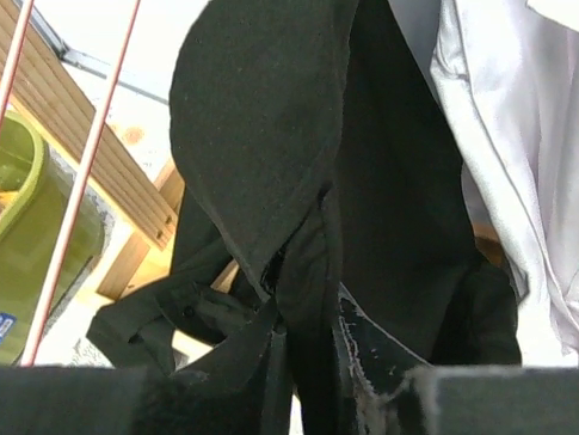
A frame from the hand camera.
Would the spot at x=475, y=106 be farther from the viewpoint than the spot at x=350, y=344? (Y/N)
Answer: Y.
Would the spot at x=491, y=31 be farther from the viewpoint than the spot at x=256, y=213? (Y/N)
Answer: Y.
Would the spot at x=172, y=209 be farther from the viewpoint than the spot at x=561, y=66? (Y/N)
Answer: Y.
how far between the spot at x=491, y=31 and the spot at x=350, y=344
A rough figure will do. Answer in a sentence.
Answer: The Euclidean distance from the spot at x=491, y=31 to the spot at x=350, y=344 measures 26 centimeters.
